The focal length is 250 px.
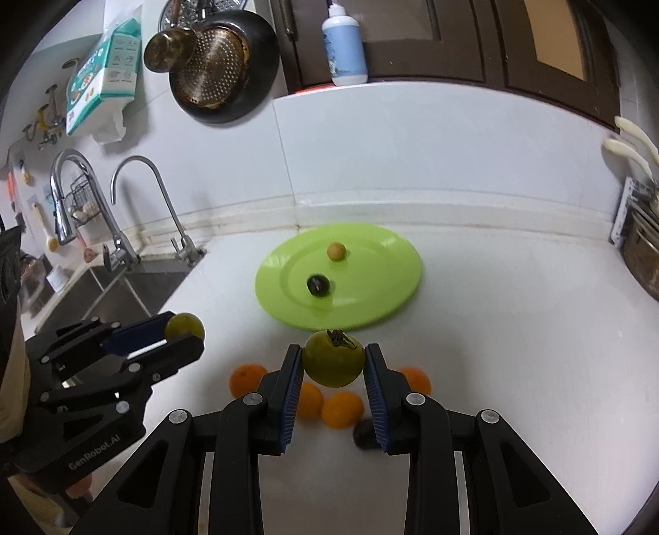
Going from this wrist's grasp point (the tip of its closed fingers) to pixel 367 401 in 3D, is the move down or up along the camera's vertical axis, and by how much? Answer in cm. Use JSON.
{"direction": "down", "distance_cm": 6.9}

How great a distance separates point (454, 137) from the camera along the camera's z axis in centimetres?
32.2

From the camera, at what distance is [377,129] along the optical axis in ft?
1.13

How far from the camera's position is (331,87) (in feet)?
1.03

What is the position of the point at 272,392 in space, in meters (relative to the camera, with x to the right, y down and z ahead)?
(-0.021, 0.038, 0.079)

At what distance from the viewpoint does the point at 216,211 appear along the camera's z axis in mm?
501

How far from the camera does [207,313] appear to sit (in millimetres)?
328

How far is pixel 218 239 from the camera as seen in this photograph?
1.665ft

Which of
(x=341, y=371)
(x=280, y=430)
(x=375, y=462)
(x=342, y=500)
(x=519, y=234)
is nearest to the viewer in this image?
(x=280, y=430)

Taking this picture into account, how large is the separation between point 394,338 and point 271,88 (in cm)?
41.8

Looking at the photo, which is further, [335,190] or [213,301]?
[335,190]

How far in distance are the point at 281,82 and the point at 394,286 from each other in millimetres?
402

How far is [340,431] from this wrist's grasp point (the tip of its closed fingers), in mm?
107

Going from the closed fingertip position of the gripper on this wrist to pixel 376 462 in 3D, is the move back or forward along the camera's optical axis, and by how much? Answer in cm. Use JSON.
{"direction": "forward", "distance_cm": 3.3}

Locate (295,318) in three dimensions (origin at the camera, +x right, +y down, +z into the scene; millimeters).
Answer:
(-42, 40, 278)

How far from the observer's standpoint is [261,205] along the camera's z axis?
478mm

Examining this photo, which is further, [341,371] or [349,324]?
[349,324]

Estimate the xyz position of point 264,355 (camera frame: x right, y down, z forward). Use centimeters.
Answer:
(-7.5, 7.9, 26.2)

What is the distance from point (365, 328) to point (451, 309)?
10.3 centimetres

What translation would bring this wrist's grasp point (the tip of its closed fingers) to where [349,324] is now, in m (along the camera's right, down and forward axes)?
(0.016, 0.006, 0.126)

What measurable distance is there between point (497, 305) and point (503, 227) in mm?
208

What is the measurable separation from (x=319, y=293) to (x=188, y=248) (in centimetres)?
32.6

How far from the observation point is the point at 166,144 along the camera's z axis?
0.40 m

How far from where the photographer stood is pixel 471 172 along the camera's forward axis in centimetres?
35.2

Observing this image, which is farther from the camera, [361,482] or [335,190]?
[335,190]

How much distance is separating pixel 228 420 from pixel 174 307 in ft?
1.20

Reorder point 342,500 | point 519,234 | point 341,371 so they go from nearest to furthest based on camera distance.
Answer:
point 341,371
point 342,500
point 519,234
